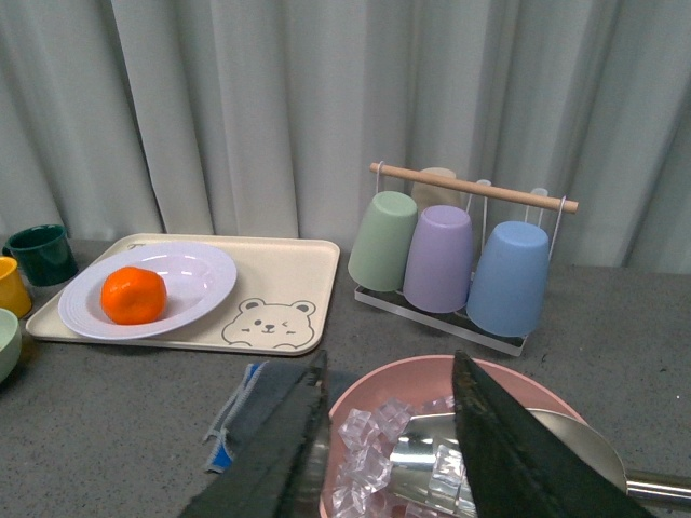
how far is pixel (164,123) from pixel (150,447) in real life I get 43.8 cm.
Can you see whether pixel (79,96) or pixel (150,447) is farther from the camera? Pixel (79,96) is further.
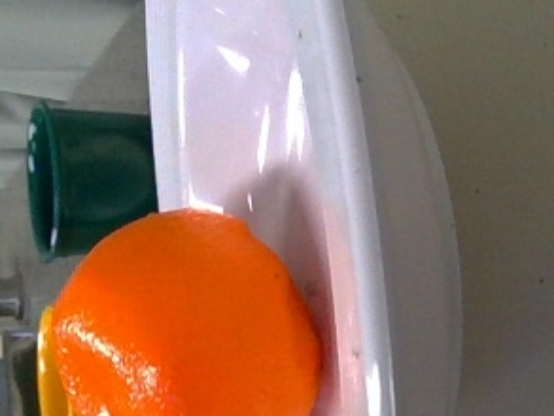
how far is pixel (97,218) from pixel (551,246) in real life I get 22.8 cm.
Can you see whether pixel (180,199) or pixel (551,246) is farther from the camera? Pixel (180,199) is further.
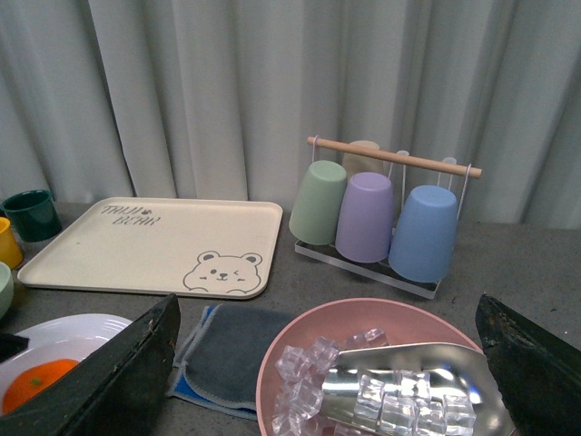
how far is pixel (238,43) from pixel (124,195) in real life I get 38.8 cm.
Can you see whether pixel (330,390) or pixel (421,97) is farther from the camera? Pixel (421,97) is further.
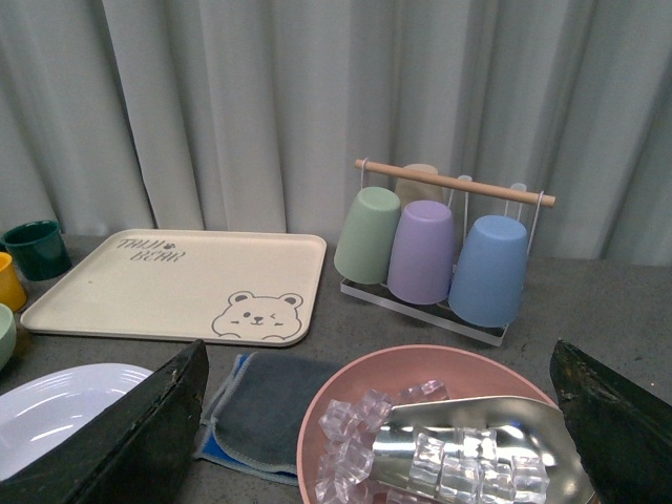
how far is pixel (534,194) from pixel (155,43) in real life I get 52.7 cm.
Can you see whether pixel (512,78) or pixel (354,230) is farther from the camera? Pixel (512,78) is further.
